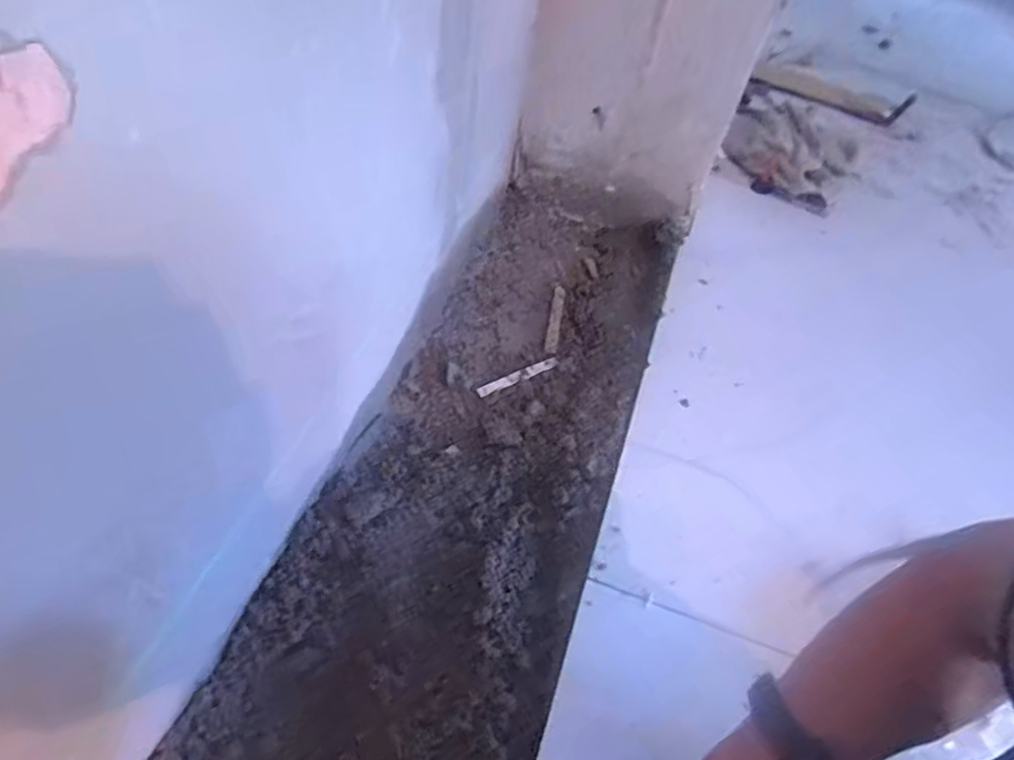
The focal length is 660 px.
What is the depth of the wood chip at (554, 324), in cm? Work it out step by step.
Opposite edges: (561, 285), (549, 354)
True size ≈ 10.0 cm
Size in the image = √((561 - 549)² + (354 - 285)²) = 70 px
Depth = focal length · true size / size in the image = 660 · 10.0 / 70 = 94.3 cm
